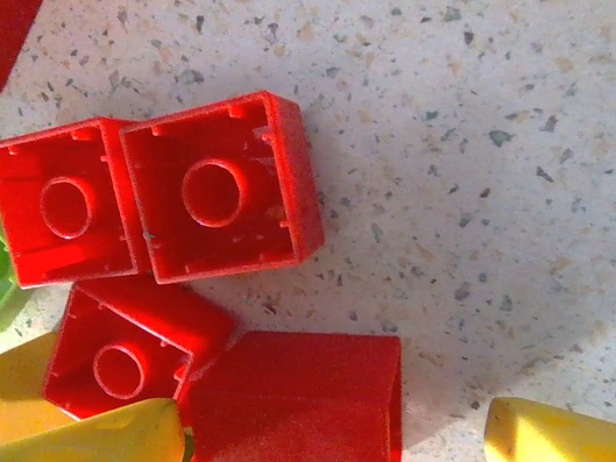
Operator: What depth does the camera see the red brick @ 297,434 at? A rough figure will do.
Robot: 0.08 meters
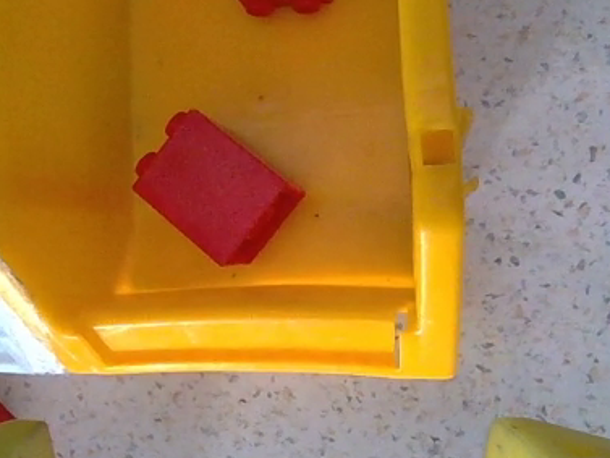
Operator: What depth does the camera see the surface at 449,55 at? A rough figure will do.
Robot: 0.13 meters
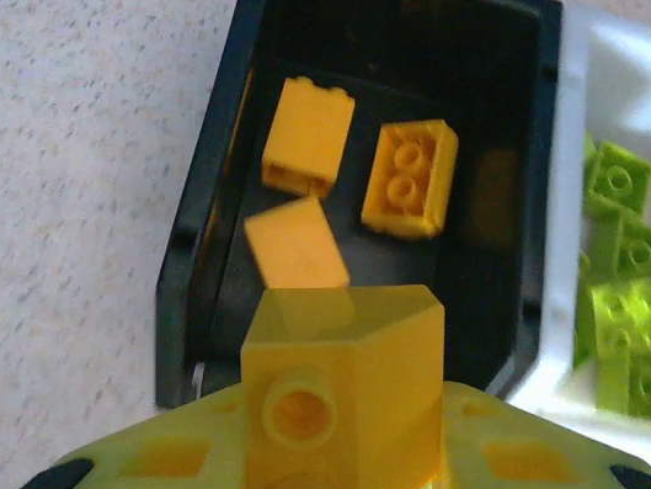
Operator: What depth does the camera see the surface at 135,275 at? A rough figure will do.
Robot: 0.21 meters
